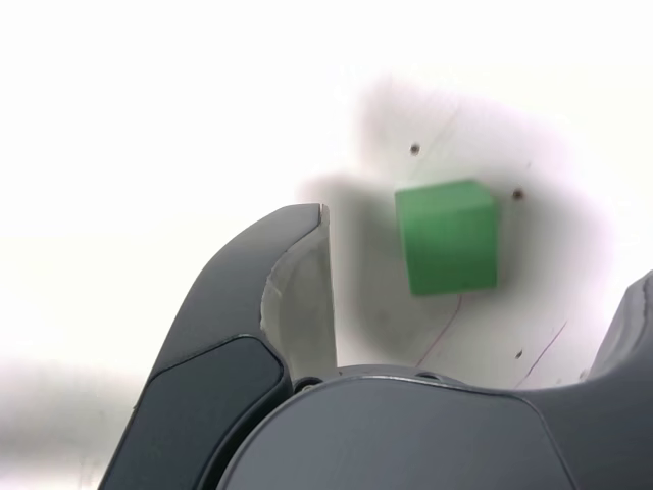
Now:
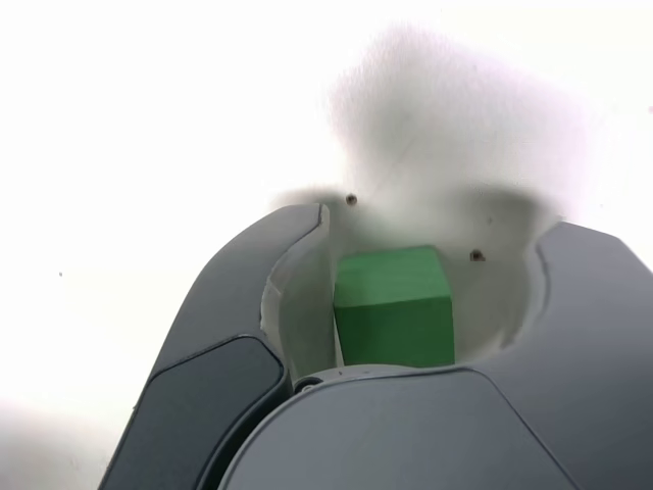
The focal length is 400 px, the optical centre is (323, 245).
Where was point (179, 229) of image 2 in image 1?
[271, 174]
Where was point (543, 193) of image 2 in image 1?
[575, 132]
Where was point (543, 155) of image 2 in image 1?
[575, 99]
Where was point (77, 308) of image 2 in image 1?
[179, 248]
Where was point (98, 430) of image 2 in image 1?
hidden
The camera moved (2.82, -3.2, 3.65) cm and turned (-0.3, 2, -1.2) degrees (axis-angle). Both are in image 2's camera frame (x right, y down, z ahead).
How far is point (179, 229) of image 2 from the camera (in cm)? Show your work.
Same point in image 1: (271, 174)
Lens distortion: small
Without the rotation = (271, 174) rotated by (0.3, -2, 1.2) degrees = (258, 170)
Shift in x = 258 − 179 = 79 px
Pixels from centre = 258 − 323 = -65 px
Depth = (focal length × move right − pixels from centre × move ahead) ÷ shift = (400 × 2.82 − (-65) × 3.65) ÷ 79 = (1128 − (-237.25)) ÷ 79 = 1365.25 ÷ 79 = 17.3 cm
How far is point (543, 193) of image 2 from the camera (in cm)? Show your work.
Same point in image 1: (575, 132)
Lens distortion: small
Without the rotation = (575, 132) rotated by (0.3, -2, 1.2) degrees = (559, 137)
Shift in y = 137 − 193 = -56 px
Pixels from centre = 137 − 245 = -108 px
Depth = (focal length × move down − pixels from centre × move ahead) ÷ shift = (400 × (-3.2) − (-108) × 3.65) ÷ (-56) = (-1280 − (-394.2)) ÷ (-56) = -885.8 ÷ (-56) = 15.8 cm
